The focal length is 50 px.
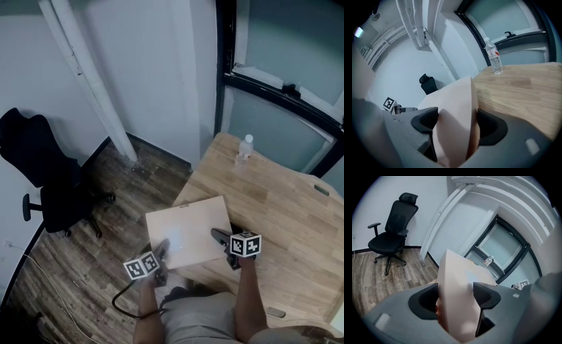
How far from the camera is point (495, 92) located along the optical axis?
0.585 feet

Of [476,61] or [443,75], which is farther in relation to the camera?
[443,75]

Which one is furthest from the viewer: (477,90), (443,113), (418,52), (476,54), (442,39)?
(418,52)

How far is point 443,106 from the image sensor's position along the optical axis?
4.03 inches

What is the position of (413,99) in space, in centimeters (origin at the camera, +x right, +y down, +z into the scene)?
(-141.6, 49.5, 123.5)

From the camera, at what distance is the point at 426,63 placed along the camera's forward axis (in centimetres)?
131.9

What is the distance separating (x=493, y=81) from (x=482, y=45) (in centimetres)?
70.3

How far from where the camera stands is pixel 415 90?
1.261 meters

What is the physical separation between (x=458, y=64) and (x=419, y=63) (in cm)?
121.8

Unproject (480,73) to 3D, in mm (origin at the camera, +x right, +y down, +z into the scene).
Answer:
(213, -95, 435)

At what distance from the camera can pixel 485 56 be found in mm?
675

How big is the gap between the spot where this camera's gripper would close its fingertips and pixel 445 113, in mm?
27

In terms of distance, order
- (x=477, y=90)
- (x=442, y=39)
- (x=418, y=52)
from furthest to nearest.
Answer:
(x=418, y=52) > (x=442, y=39) > (x=477, y=90)

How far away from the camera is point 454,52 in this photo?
861mm

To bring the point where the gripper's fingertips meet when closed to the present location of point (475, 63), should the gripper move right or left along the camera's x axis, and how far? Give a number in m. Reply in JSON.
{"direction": "right", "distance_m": 0.251}

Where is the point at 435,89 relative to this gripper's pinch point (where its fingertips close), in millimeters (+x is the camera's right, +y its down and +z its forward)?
(-597, 99, 1168)

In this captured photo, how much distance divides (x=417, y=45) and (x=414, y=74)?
2.776 feet

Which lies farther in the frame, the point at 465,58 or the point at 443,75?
the point at 443,75

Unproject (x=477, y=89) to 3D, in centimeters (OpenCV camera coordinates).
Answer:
(11.5, 3.2, 27.0)

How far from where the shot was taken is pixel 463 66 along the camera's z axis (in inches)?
36.01

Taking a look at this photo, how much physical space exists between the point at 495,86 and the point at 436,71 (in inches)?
61.88

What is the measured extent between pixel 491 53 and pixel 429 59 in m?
1.652

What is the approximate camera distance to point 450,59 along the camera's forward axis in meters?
1.166

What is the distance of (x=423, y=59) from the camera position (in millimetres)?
1255

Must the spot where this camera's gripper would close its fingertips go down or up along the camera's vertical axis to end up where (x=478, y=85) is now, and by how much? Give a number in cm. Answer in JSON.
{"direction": "up", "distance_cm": 4.1}

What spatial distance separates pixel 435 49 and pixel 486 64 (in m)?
1.082

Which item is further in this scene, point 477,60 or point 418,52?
point 418,52
